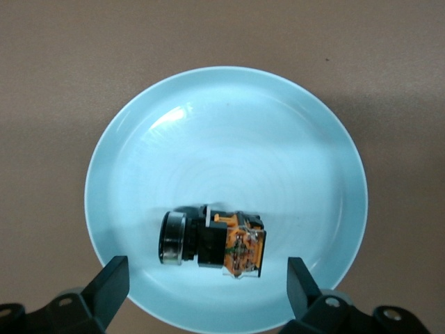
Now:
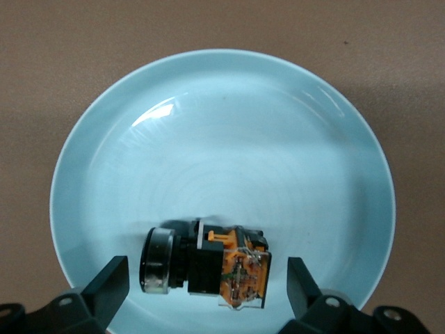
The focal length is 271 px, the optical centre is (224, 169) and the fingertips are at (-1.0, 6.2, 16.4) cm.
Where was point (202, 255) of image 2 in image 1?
[210, 232]
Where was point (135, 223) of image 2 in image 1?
[153, 208]
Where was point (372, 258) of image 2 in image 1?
[349, 240]
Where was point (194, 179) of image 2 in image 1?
[202, 172]
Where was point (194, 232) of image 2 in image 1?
[203, 214]
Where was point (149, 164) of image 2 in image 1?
[165, 159]
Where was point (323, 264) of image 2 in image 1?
[310, 245]
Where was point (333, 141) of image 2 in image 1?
[317, 140]
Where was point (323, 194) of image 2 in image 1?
[310, 185]
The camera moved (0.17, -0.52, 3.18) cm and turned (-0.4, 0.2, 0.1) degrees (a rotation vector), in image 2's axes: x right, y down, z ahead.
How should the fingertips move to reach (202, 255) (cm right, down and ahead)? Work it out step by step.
In image 1: (210, 232)
Lens distortion: small
With the camera's turn undone = (210, 232) rotated by (0.4, -0.2, -0.1) degrees = (209, 230)
Parallax in y = 230 − 255 = -25 px
Pixels from centre = 230 − 169 = 61 px
Depth = (focal length × move down − pixels from centre × move ahead) / parallax = (271 × (-0.52) − 61 × 3.18) / (-25) = (-140.92 − 193.98) / (-25) = -334.9 / (-25) = 13.4 cm
Right of the camera = (x − centre x) × depth / focal length = (202 − 224) × 13.4 / 271 = -1.1 cm
Down from the camera = (y − centre y) × depth / focal length = (255 − 169) × 13.4 / 271 = 4.3 cm
Offset = (right, down, depth) − fingertips = (-1.1, 4.3, 13.4) − (-1.0, 6.2, 16.4) = (-0.1, -1.9, -3.0) cm
Between the fingers? no
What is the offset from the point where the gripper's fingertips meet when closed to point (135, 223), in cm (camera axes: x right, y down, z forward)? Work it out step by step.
In image 1: (153, 208)
Lens distortion: small
With the camera's turn undone = (153, 208) rotated by (0.4, -0.2, -0.1) degrees = (152, 206)
Parallax in x = 152 − 135 = 17 px
Pixels from centre = 152 − 224 = -72 px
Depth = (focal length × move right − pixels from centre × move ahead) / parallax = (271 × 0.17 − (-72) × 3.18) / 17 = (46.07 − (-228.96)) / 17 = 275.03 / 17 = 16.2 cm
Right of the camera = (x − centre x) × depth / focal length = (135 − 224) × 16.2 / 271 = -5.3 cm
Down from the camera = (y − centre y) × depth / focal length = (223 − 169) × 16.2 / 271 = 3.2 cm
Offset = (right, down, depth) − fingertips = (-5.3, 3.2, 16.2) − (-1.0, 6.2, 16.4) = (-4.3, -3.0, -0.2) cm
Between the fingers? no
